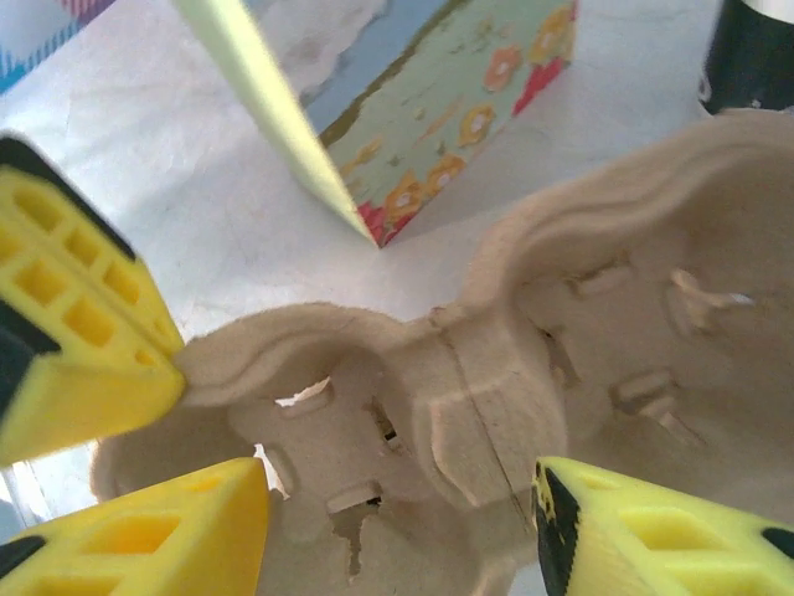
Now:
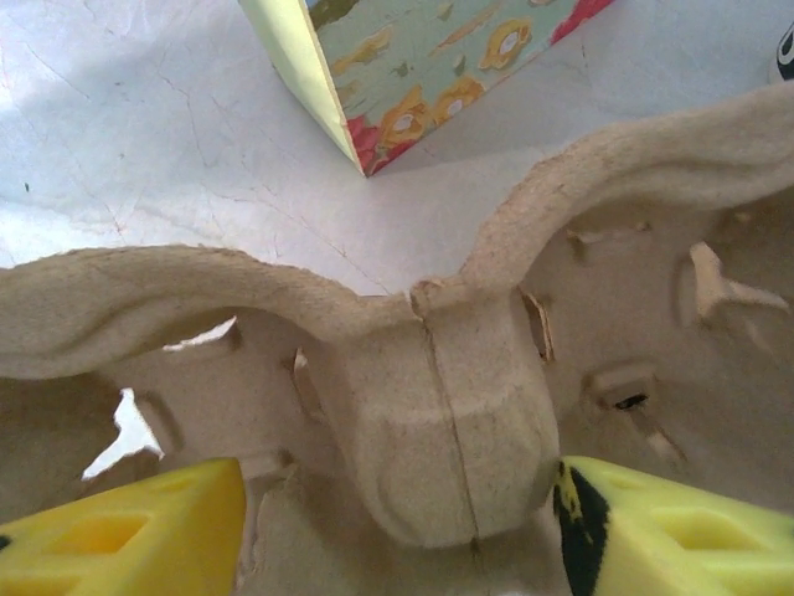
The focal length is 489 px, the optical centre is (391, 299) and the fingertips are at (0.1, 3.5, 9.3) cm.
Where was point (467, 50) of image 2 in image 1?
[444, 136]
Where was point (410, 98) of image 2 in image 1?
[405, 180]
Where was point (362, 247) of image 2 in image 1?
[386, 305]
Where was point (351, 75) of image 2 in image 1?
[355, 173]
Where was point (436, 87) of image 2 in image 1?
[424, 168]
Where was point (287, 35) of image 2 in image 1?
[302, 153]
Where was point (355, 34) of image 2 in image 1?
[354, 145]
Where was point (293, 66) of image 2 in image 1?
[309, 174]
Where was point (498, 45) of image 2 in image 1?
[468, 126]
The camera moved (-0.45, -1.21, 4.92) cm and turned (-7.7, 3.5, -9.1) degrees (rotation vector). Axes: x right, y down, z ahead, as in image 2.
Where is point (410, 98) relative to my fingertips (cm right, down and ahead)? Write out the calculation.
Same point in image 1: (405, 180)
Lens distortion: small, but the parallax is too slight for a reliable depth
Depth: about 25.7 cm
Right of the camera = (x - centre x) * depth / focal length = (410 - 391) * 25.7 / 489 = 1.0 cm
Down from the camera = (y - centre y) * depth / focal length = (98 - 299) * 25.7 / 489 = -10.6 cm
From the fingertips = (right, down, depth) - fingertips = (1.0, -10.6, 25.7) - (0.1, 3.5, 9.3) = (0.9, -14.1, 16.4) cm
Between the fingers? no
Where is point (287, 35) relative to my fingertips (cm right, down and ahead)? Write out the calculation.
Same point in image 1: (302, 153)
Lens distortion: small, but the parallax is too slight for a reliable depth
Depth: about 22.4 cm
Right of the camera = (x - centre x) * depth / focal length = (287 - 391) * 22.4 / 489 = -4.8 cm
Down from the camera = (y - centre y) * depth / focal length = (35 - 299) * 22.4 / 489 = -12.1 cm
From the fingertips = (right, down, depth) - fingertips = (-4.8, -12.1, 22.4) - (0.1, 3.5, 9.3) = (-4.9, -15.6, 13.1) cm
Between the fingers? no
